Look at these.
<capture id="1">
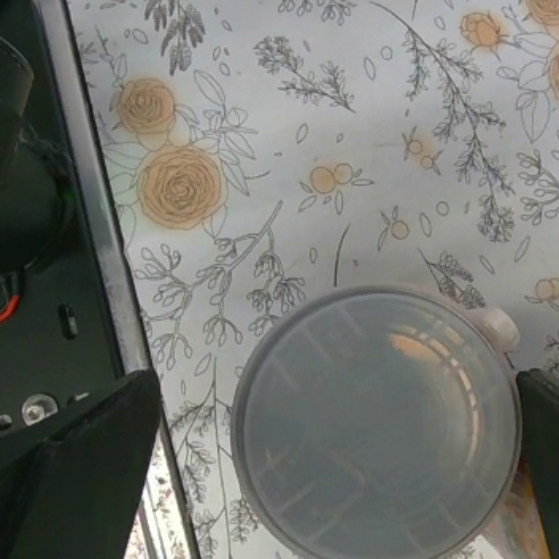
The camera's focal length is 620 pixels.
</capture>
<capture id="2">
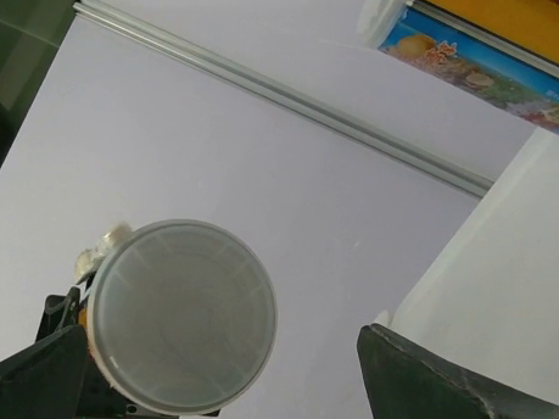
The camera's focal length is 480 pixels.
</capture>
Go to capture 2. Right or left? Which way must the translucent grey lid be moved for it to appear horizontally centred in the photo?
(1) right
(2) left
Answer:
(1) right
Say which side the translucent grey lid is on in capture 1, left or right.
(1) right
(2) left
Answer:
(1) right
